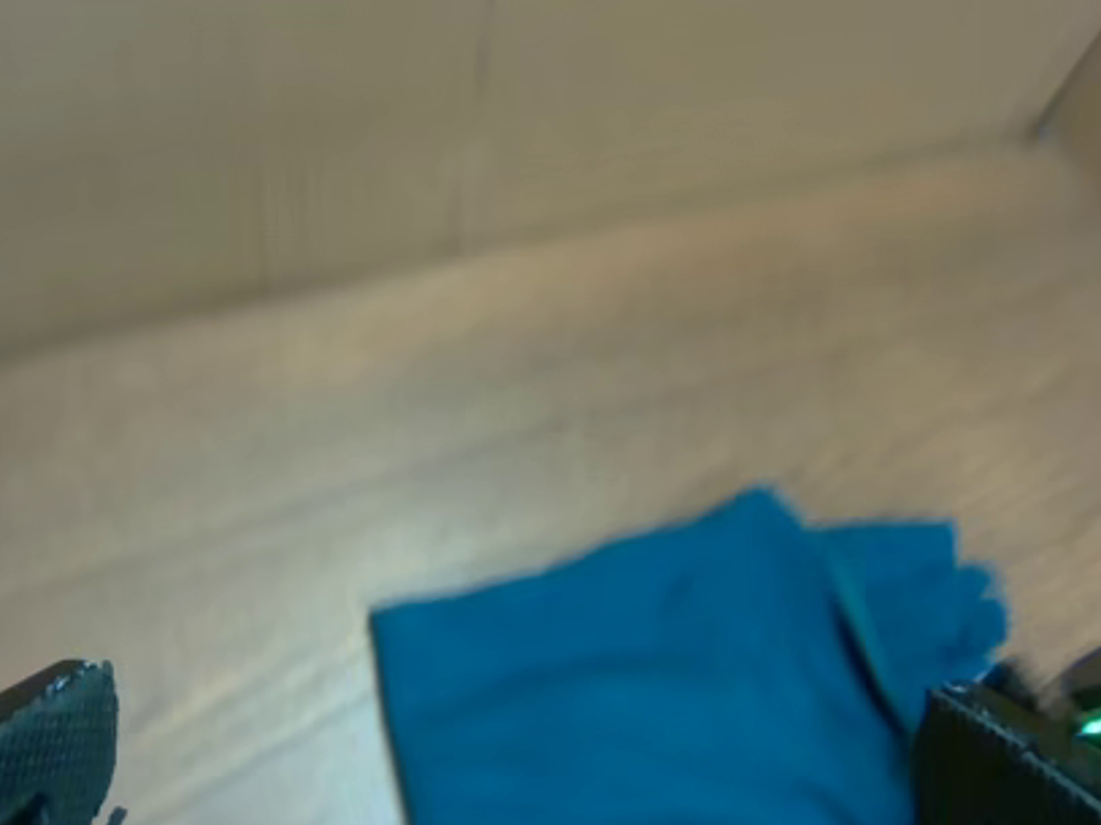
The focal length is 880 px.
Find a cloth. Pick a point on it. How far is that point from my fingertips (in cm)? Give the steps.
Where the fingertips would meet: pixel (514, 710), depth ≈ 9.5 cm
Cloth: pixel (647, 731), depth ≈ 48.4 cm
Forward = object depth − fingertip depth = 48.4 − 9.5 = 38.9 cm
Right of the fingertips ≈ 7.0 cm
Down from the fingertips ≈ 14.9 cm
Total distance = √(forward² + right² + down²) = √(38.9² + 7.0² + 14.9²) = 42.2 cm
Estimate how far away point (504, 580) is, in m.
0.536
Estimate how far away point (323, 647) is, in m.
0.519
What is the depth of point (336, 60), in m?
0.500
